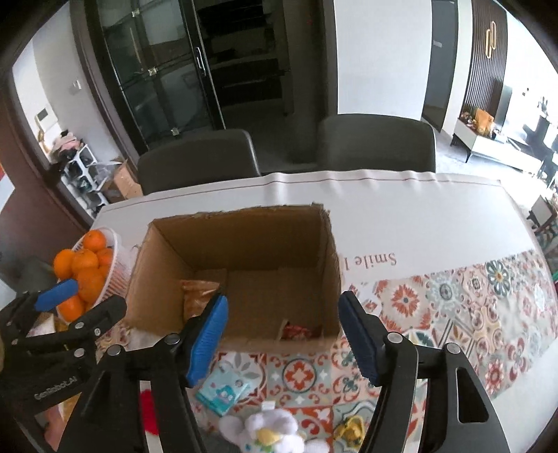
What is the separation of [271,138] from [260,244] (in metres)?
1.952

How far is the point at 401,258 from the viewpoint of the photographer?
35.0 cm

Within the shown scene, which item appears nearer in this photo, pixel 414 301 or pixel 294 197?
pixel 414 301

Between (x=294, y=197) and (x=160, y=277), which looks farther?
(x=294, y=197)

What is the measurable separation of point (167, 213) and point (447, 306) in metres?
0.648

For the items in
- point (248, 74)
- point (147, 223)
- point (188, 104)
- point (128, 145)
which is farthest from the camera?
point (248, 74)

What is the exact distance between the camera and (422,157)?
19.51 inches

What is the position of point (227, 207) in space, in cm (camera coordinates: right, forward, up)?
(-12.3, 47.2, 7.3)

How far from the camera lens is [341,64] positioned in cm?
84.0

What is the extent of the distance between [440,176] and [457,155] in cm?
218.5

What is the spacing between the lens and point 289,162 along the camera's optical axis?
168.1cm

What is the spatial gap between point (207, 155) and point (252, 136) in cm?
175.3

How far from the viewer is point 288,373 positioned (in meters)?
0.267

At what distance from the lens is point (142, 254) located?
232mm

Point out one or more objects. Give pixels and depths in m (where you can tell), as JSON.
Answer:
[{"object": "white plush toy", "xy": [276, 430]}, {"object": "desk", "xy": [419, 223], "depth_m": 0.389}, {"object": "red wrapper", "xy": [296, 331], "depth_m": 0.287}]

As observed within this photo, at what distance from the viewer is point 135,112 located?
1.073 m

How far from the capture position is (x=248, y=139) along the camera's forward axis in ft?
1.566

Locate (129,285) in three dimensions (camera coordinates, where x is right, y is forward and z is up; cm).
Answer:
(-18.1, 20.4, -5.4)
